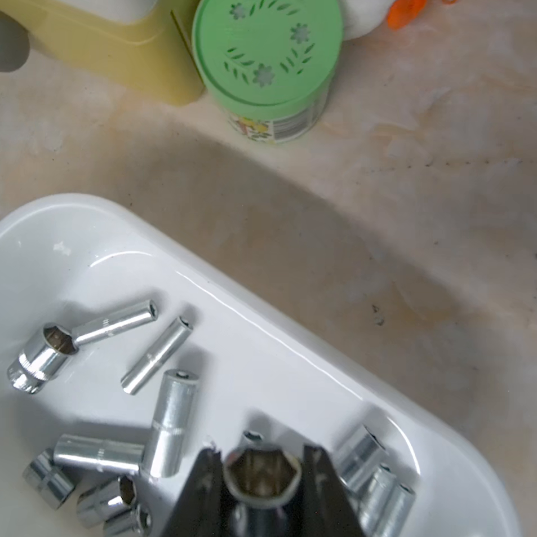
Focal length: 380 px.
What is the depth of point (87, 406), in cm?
21.1
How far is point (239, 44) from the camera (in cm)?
16.3
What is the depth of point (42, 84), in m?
0.23
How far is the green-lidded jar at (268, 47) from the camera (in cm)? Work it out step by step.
True size ~ 6.4 cm
Edge pixels: (192, 27), (336, 65)
Apparent size = sqrt((336 - 192)**2 + (65 - 27)**2) = 149 px
Depth = focal length * true size / apparent size = 380 * 6.4 / 149 = 16.3 cm
